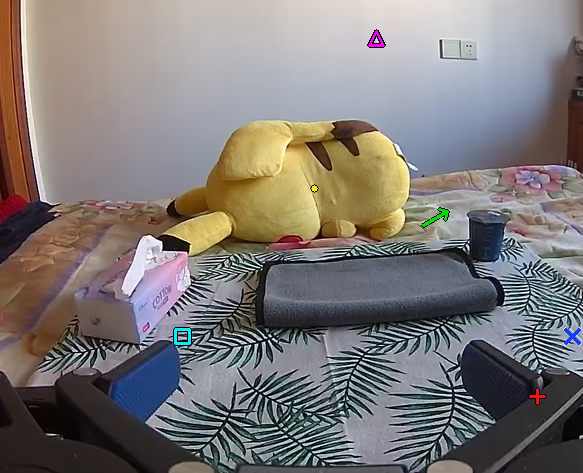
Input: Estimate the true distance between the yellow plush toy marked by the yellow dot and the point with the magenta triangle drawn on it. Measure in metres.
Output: 1.126 m
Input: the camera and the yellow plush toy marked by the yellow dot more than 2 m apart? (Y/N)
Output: N
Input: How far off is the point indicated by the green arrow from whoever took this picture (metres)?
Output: 0.885 m
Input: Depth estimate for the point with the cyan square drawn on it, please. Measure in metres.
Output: 0.466 m
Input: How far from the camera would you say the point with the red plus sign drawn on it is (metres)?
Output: 0.077 m
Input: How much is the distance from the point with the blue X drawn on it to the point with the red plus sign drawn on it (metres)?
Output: 0.412 m
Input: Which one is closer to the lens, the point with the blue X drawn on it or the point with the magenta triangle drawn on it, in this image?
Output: The point with the blue X drawn on it
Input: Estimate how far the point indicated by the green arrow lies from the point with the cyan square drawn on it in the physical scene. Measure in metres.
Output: 0.637 m
